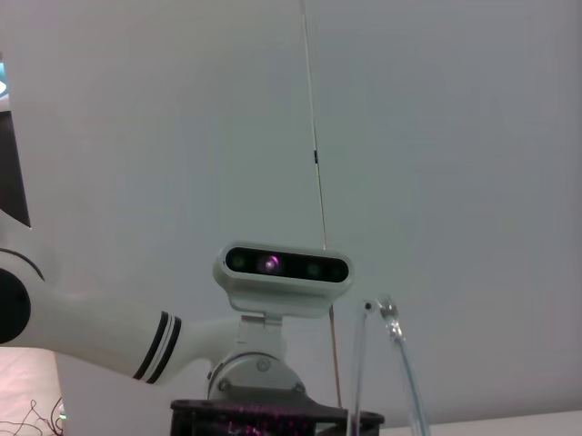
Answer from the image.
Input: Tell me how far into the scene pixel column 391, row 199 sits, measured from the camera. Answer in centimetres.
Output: 75.0
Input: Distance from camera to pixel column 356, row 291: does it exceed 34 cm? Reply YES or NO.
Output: YES
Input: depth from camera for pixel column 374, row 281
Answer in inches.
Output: 30.3
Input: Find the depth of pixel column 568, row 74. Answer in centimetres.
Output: 70.9
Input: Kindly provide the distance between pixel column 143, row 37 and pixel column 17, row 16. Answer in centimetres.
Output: 16.9
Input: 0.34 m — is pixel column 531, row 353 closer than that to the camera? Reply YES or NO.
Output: NO
